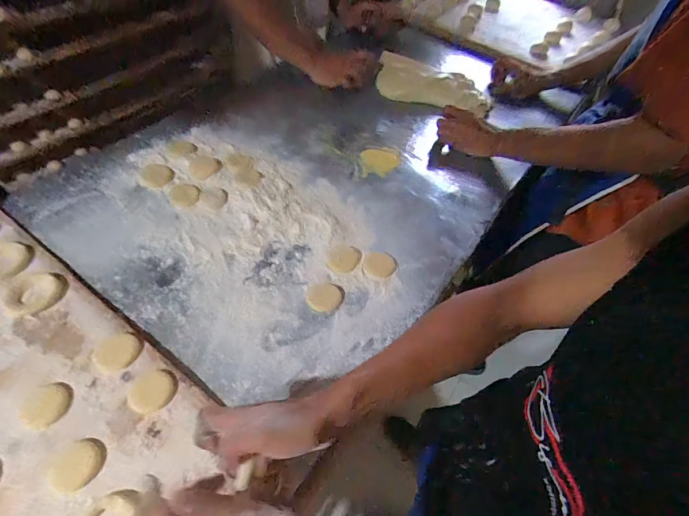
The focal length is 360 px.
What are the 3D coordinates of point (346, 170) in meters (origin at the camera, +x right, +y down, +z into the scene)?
(0.004, -0.164, 0.682)

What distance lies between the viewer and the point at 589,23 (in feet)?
3.720

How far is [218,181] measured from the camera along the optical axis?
631 mm

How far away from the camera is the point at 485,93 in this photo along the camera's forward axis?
2.806ft

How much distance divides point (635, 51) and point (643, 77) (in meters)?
0.085

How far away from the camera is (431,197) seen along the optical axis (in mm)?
649

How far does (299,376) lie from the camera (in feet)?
1.474

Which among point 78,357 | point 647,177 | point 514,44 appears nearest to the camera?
point 78,357

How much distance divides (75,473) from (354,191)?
1.730 ft

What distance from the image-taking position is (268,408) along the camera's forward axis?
310 mm

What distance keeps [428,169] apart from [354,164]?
152 mm

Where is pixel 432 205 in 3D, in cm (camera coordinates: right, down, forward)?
(15.6, -9.3, 64.1)

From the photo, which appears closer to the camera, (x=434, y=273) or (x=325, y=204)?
(x=434, y=273)

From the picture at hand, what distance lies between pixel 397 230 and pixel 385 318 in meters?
0.164

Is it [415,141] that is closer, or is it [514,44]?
[415,141]

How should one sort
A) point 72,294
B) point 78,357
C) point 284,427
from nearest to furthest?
point 284,427
point 78,357
point 72,294

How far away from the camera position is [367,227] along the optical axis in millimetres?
601

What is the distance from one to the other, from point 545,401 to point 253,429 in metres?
0.227

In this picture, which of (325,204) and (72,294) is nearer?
(72,294)

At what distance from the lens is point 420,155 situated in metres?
0.742

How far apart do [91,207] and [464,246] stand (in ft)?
1.996

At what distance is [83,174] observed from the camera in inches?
24.63

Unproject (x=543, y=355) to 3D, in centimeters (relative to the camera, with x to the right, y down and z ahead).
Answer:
(25.6, 12.5, 46.7)
